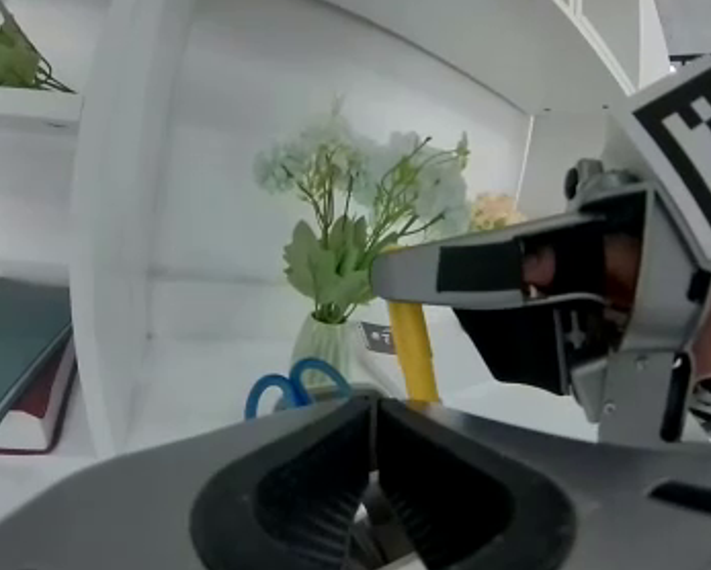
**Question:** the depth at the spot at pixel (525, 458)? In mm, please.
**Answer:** 65

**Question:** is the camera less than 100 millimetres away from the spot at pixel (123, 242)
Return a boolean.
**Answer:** False

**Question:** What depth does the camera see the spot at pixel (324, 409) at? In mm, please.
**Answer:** 102

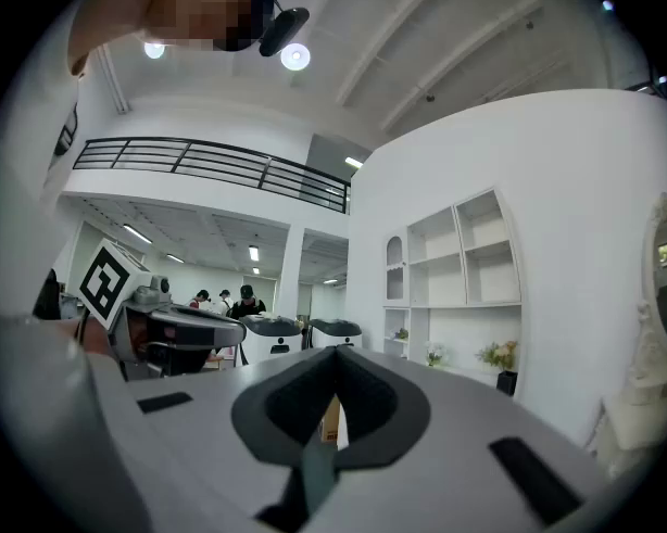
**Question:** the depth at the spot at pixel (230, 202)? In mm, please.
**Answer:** 2064

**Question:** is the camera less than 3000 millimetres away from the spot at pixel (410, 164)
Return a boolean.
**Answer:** True

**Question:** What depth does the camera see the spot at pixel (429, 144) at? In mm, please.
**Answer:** 1350

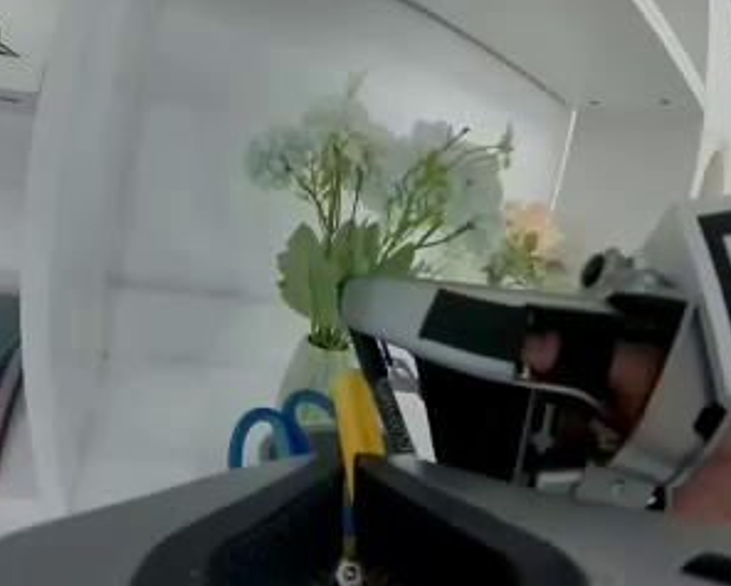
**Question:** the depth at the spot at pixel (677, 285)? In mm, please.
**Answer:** 107

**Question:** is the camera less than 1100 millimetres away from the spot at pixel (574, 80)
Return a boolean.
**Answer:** True

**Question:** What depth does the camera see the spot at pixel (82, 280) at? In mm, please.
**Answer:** 217

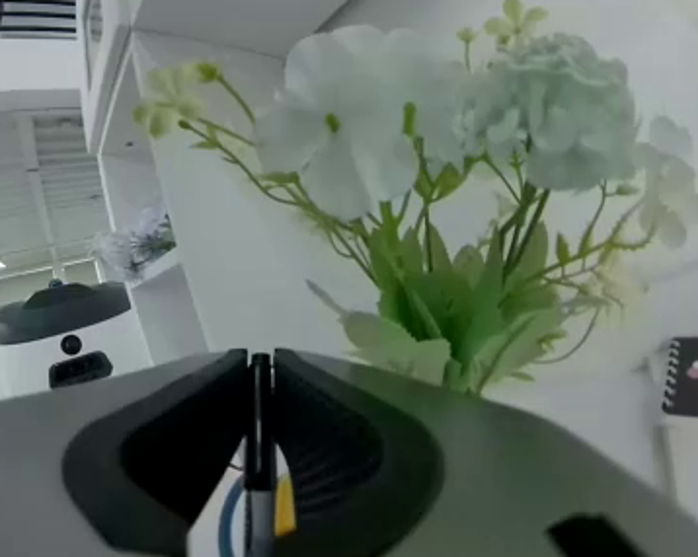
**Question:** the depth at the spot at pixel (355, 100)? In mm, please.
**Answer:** 59

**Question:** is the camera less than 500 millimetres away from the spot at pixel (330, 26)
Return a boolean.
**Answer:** True

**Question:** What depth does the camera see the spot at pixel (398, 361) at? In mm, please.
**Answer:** 111

